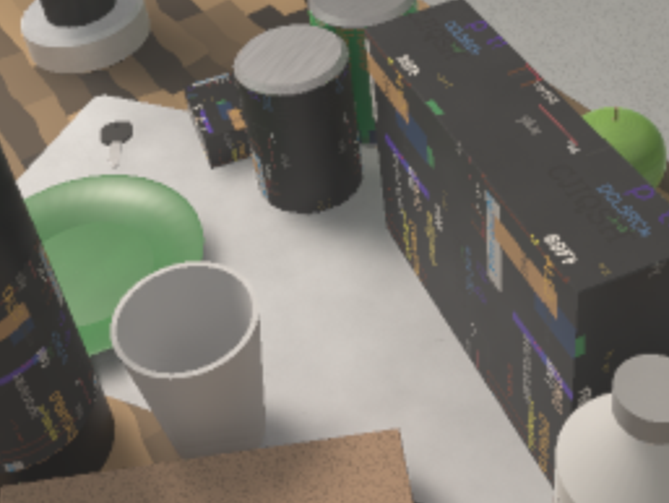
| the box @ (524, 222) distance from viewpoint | 449 mm |
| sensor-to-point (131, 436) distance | 589 mm |
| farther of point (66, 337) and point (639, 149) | Point (639, 149) |
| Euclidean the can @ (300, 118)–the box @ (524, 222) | 224 mm |
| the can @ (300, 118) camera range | 635 mm |
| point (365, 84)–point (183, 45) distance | 233 mm |
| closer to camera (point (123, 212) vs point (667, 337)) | Point (667, 337) |
